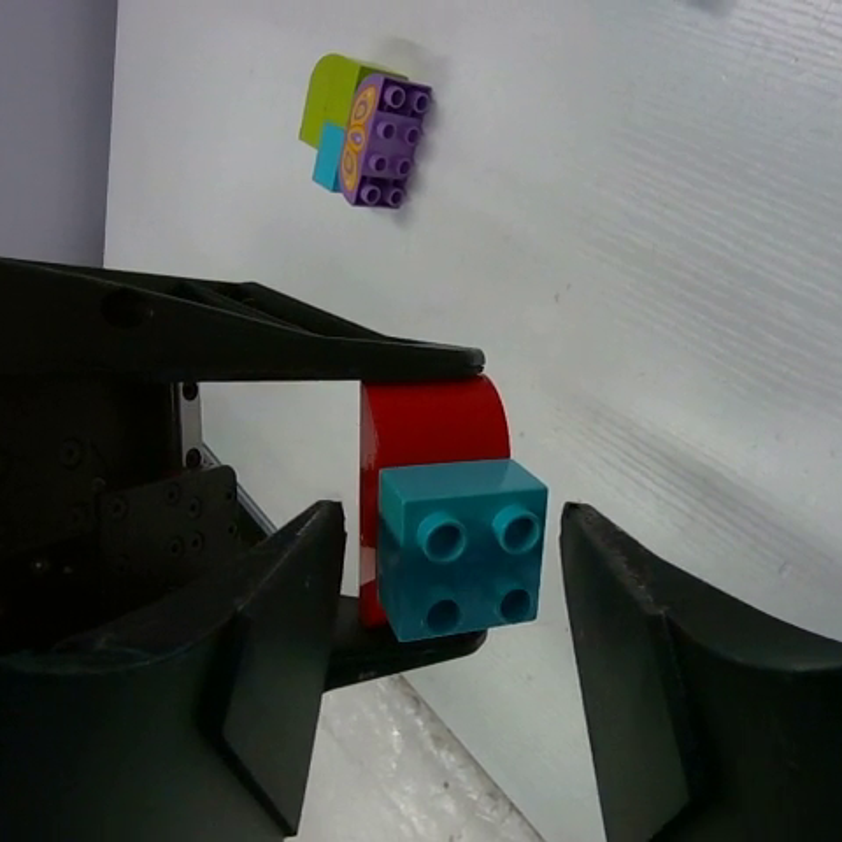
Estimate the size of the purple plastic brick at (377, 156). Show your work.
True size ≈ 6.0 cm
Opposite edges: (365, 205), (398, 80)
Size in the image = √((398 − 365)² + (205 − 80)²) = 129 px
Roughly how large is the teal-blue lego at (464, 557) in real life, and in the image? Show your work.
True size ≈ 3.5 cm
Opposite edges: (459, 463), (468, 630)
Size in the image = √((468 − 459)² + (630 − 463)²) = 167 px
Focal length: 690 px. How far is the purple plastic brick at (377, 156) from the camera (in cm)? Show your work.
Distance from the camera = focal length × true size ÷ size in the image = 690 × 6.0 ÷ 129 = 32.1 cm
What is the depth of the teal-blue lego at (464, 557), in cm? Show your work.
Distance from the camera = focal length × true size ÷ size in the image = 690 × 3.5 ÷ 167 = 14.5 cm
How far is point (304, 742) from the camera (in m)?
0.112
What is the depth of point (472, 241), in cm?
33.7
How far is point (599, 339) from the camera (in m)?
0.296
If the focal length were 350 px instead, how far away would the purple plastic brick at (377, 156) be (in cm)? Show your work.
Distance from the camera = focal length × true size ÷ size in the image = 350 × 6.0 ÷ 129 = 16.3 cm
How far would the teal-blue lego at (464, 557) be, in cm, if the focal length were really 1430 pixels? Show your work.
Distance from the camera = focal length × true size ÷ size in the image = 1430 × 3.5 ÷ 167 = 30.0 cm
